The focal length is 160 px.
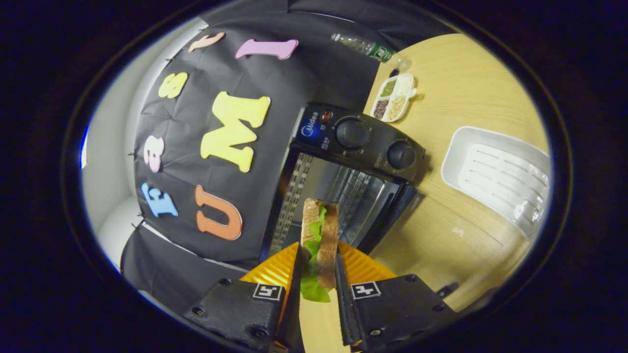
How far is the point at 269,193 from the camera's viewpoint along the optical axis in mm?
667

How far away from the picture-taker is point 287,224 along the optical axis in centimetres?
21.3

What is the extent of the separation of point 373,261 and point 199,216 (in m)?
0.922

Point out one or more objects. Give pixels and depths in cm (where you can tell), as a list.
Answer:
- divided dish (394, 97): 29.7 cm
- tray (500, 171)
- sandwich (319, 244): 11.9 cm

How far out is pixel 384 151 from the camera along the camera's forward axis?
16.5cm

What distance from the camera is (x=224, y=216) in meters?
0.694

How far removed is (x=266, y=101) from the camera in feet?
1.803

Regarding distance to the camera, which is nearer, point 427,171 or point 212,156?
point 427,171

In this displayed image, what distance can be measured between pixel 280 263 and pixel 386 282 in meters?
0.074

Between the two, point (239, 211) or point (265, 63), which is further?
point (239, 211)

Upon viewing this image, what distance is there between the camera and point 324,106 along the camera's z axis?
0.144 meters

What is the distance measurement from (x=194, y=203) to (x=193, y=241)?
0.370 m

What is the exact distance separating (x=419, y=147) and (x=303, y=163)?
15.7 centimetres

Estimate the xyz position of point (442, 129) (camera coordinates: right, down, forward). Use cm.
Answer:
(19.0, -8.6, 17.0)

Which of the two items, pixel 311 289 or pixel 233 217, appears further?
pixel 233 217

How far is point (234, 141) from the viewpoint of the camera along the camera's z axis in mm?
597

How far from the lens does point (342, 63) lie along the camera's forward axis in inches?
19.55

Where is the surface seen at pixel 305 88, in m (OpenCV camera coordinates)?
(-0.042, -0.414, 0.533)
